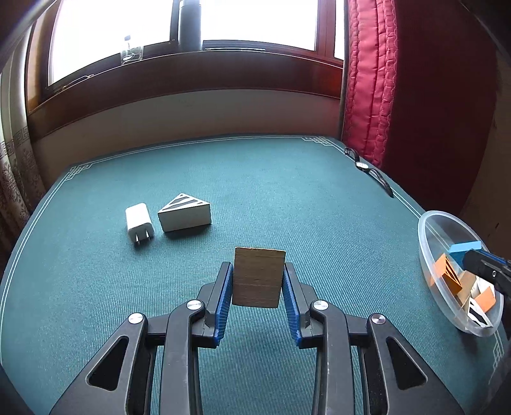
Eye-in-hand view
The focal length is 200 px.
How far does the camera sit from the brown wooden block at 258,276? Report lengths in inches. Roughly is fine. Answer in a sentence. The brown wooden block at 258,276 sits 4 inches from the camera.
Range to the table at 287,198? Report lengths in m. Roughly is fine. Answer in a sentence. From the lens, the table at 287,198 is about 0.27 meters away.
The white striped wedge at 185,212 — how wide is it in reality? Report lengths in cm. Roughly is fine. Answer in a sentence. The width of the white striped wedge at 185,212 is 4 centimeters.
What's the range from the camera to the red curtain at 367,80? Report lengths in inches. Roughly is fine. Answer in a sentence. The red curtain at 367,80 appears at a camera distance of 13 inches.
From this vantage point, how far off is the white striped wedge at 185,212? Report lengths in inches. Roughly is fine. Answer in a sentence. Relative to the camera, the white striped wedge at 185,212 sits at a depth of 8 inches.
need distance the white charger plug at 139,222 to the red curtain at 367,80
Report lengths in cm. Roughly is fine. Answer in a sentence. In the real scene, the white charger plug at 139,222 and the red curtain at 367,80 are separated by 54 centimeters, point to point.
